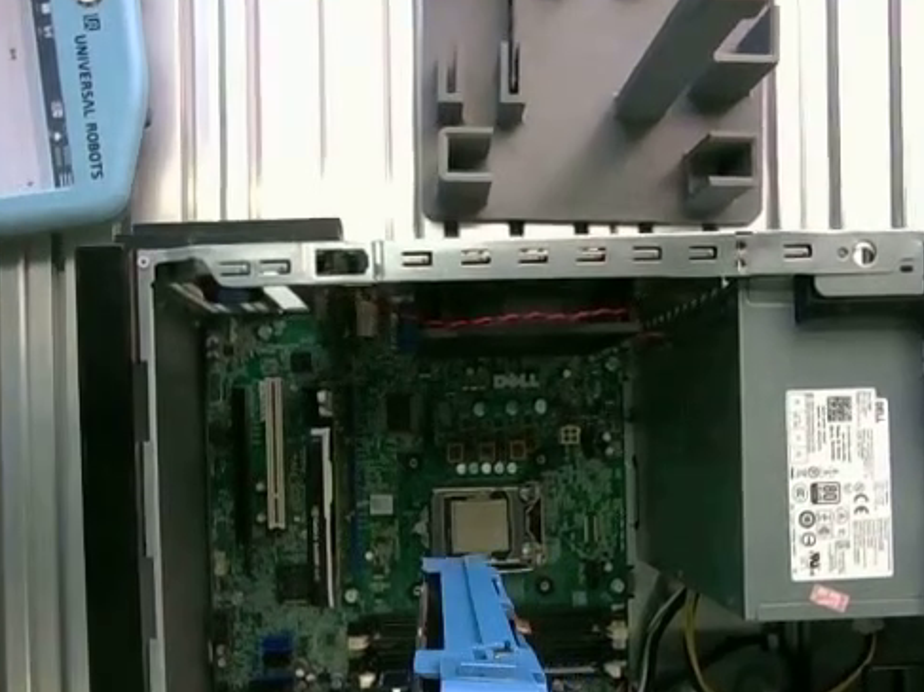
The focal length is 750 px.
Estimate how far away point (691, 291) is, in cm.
34.8
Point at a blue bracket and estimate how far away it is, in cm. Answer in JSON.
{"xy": [479, 689], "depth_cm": 13.1}
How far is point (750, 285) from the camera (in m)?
0.301
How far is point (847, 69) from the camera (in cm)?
46.0
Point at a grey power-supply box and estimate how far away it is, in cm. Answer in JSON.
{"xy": [794, 450], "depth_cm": 30.2}
